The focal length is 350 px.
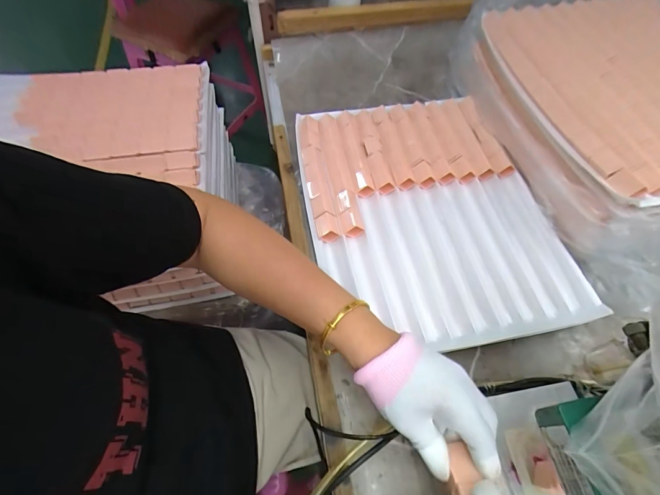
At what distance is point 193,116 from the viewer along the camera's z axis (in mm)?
533

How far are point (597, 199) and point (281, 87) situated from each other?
0.540 meters

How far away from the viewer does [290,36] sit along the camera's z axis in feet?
2.309

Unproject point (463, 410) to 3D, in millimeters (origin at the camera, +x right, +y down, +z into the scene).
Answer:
(98, 120, 259)

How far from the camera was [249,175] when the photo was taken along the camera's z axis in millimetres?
812

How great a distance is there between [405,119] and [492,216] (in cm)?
20.3

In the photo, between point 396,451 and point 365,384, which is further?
point 396,451

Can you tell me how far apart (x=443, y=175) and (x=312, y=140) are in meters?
0.196

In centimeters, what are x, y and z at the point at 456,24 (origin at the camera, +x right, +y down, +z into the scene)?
(25.1, -44.1, 69.6)

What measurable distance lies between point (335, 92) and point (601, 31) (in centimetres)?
40.0

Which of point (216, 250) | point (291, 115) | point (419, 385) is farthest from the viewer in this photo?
point (291, 115)

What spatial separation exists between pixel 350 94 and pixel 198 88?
0.268m

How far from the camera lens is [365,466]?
35.6cm

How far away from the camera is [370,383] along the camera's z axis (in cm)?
27.3

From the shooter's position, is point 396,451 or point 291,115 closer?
point 396,451

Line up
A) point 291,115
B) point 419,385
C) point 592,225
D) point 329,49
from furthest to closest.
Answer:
point 329,49 → point 291,115 → point 592,225 → point 419,385

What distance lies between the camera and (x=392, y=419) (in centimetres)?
27.4

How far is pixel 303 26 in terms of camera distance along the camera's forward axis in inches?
27.03

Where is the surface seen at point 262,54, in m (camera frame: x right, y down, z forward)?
(-0.131, -0.372, 0.680)

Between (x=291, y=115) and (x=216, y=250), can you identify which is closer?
(x=216, y=250)

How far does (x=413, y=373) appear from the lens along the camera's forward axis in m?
0.269

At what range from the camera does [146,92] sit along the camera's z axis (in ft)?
1.876

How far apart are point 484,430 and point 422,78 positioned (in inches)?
23.57
